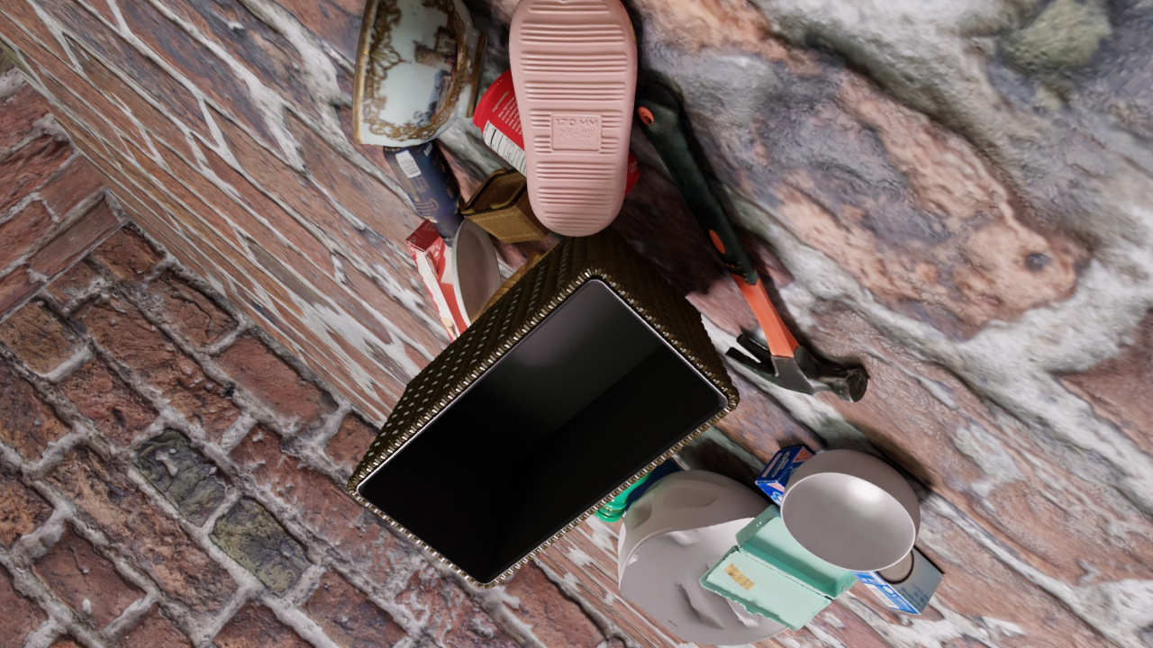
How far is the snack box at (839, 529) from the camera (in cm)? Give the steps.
Edges: (771, 458), (942, 578)
Real span ≈ 23.7 cm
Span in the image = √((942 − 771)² + (578 − 458)²) = 209 px
Focal length ≈ 830 px
Distance = focal length × real span / span in the image = 830 × 23.7 / 209 = 94.1 cm
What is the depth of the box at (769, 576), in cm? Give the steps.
Edges: (736, 532), (825, 608)
Real span ≈ 14.3 cm
Span in the image = √((825 − 736)² + (608 − 532)²) = 117 px
Distance = focal length × real span / span in the image = 830 × 14.3 / 117 = 101.4 cm
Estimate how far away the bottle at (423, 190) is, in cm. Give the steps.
Edges: (392, 147), (449, 245)
Real span ≈ 13.7 cm
Span in the image = √((449 − 392)² + (245 − 147)²) = 113 px
Distance = focal length × real span / span in the image = 830 × 13.7 / 113 = 100.6 cm
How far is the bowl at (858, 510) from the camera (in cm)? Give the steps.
Edges: (780, 511), (920, 511)
Real span ≈ 14.4 cm
Span in the image = 920 − 780 = 140 px
Distance = focal length × real span / span in the image = 830 × 14.4 / 140 = 85.4 cm
